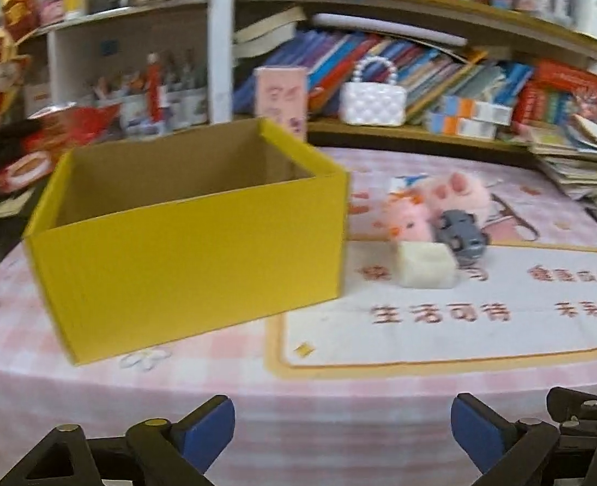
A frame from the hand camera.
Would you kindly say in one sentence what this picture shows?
The picture shows a gripper in front of a table holding an open yellow box and a few small toys, with crowded bookshelves behind.
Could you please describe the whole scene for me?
An open yellow box stands on the left of a table with a pink and white checked covering, and a small group of items, including pink toys, a grey toy and a cream block, sits to its right. Behind the table are shelves filled with books and other items, with a white handbag on one of them. Dark gripper fingers with blue pads are visible along the bottom edge.
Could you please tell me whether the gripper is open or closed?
It appears to be open.
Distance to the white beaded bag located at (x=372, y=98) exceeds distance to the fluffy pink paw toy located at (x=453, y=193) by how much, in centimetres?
~30.5 cm.
